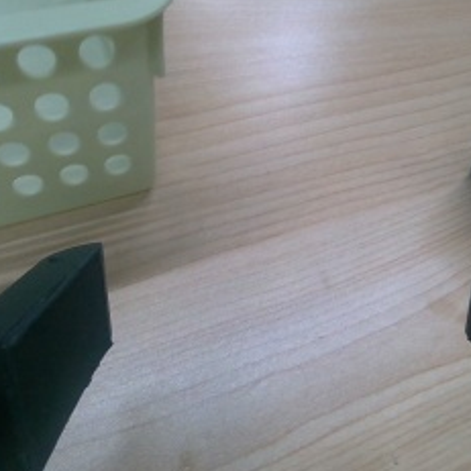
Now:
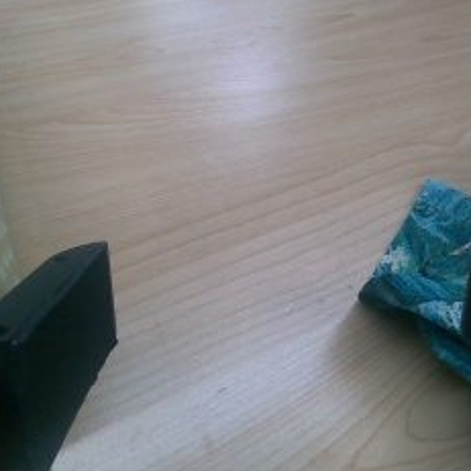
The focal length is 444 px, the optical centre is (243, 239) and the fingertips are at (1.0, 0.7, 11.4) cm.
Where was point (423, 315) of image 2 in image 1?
out of view
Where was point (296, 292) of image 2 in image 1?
[404, 161]
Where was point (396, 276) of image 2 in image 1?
out of view
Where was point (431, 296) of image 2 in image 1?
out of view
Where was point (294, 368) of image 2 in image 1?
[406, 224]
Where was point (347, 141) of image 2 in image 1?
[449, 36]
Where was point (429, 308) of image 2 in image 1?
out of view
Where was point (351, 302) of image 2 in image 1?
[462, 175]
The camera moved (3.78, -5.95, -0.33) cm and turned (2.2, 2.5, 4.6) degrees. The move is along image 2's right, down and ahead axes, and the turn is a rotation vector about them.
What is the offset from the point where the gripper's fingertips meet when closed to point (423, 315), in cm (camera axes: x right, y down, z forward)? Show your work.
Same point in image 1: out of view, so can't triangulate
Depth ≈ 15.9 cm
Right of the camera = (x - centre x) · depth / focal length = (423 - 243) · 15.9 / 444 = 6.4 cm
Down from the camera = (y - centre y) · depth / focal length = (315 - 239) · 15.9 / 444 = 2.7 cm
Offset = (right, down, depth) - fingertips = (6.4, 2.7, 15.9) - (1.0, 0.7, 11.4) = (5.4, 2.0, 4.5) cm
Is that point where the fingertips would close? no
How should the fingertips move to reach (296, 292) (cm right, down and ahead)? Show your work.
Same point in image 1: (404, 161)
Lens distortion: small
Without the rotation = (404, 161) rotated by (-2.2, -2.5, -4.6) degrees = (376, 168)
Disparity in y = 168 - 292 = -124 px
Pixels from centre = 168 - 239 = -71 px
Depth = (focal length · move down - pixels from centre · move ahead) / disparity = (444 · (-5.95) - (-71) · (-0.33)) / (-124) = (-2641.8 - 23.43) / (-124) = -2665.23 / (-124) = 21.5 cm
Right of the camera = (x - centre x) · depth / focal length = (296 - 243) · 21.5 / 444 = 2.6 cm
Down from the camera = (y - centre y) · depth / focal length = (292 - 239) · 21.5 / 444 = 2.6 cm
Offset = (right, down, depth) - fingertips = (2.6, 2.6, 21.5) - (1.0, 0.7, 11.4) = (1.6, 1.9, 10.1) cm
Is that point where the fingertips would close? no
